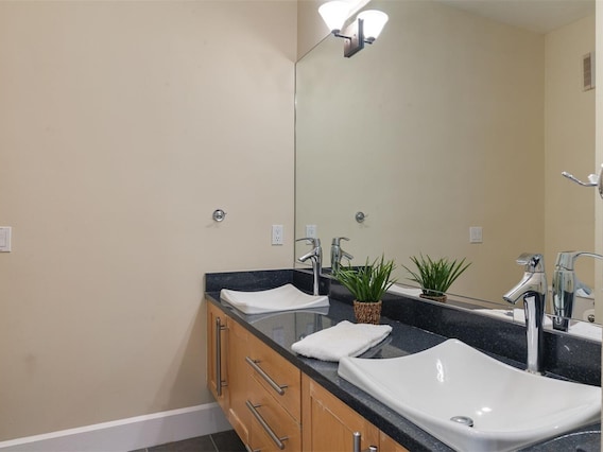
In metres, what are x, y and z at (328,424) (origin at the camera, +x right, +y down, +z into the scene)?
(0.07, 0.49, 1.10)

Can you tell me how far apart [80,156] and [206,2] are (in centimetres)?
103

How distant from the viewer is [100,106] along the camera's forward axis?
2.15 m

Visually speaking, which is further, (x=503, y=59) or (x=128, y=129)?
(x=128, y=129)

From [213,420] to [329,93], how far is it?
72.1 inches

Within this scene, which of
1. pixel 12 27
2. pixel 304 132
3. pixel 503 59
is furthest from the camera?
pixel 304 132

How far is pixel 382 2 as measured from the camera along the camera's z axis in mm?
1959

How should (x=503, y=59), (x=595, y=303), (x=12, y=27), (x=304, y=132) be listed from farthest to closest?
(x=304, y=132) > (x=12, y=27) > (x=503, y=59) > (x=595, y=303)

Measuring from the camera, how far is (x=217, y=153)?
7.80ft

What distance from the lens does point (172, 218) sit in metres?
2.29

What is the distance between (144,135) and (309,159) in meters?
0.86

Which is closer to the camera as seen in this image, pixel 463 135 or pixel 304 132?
pixel 463 135

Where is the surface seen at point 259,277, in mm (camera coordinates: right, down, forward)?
(-229, 282, 2467)

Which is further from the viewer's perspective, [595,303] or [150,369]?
[150,369]

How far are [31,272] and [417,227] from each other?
1698 mm

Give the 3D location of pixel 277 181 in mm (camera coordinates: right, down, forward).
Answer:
(-133, -248, 2530)

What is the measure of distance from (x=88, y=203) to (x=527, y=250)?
186cm

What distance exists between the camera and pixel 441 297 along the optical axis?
1.54m

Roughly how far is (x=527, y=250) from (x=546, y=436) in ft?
2.07

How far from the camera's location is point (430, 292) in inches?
63.2

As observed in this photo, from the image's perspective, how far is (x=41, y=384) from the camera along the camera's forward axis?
2072 millimetres

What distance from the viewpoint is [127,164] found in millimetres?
2201

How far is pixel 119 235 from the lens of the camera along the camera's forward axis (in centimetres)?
219
